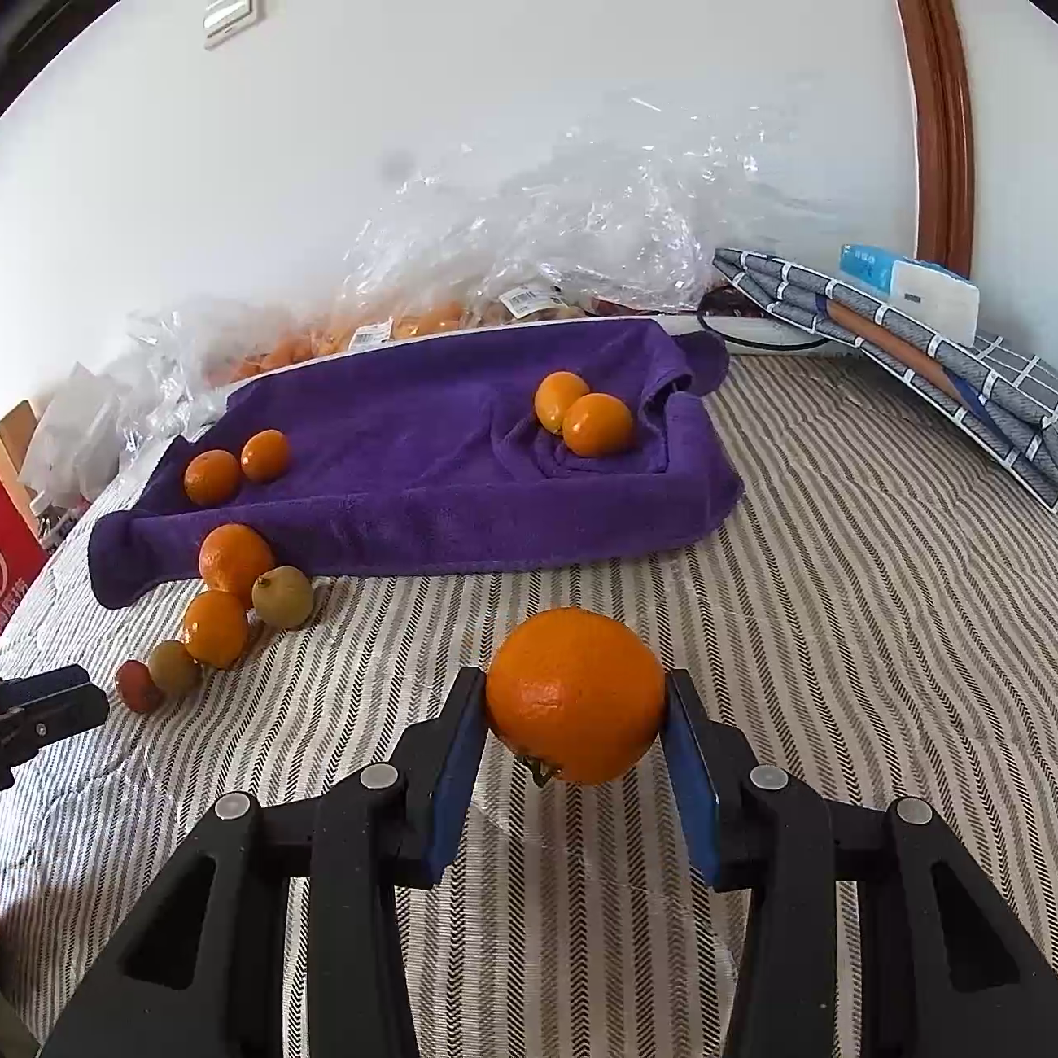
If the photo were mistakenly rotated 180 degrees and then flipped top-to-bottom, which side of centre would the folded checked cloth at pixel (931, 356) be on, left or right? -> left
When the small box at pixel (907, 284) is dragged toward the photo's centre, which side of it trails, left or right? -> right
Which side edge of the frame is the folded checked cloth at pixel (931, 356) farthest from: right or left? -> left
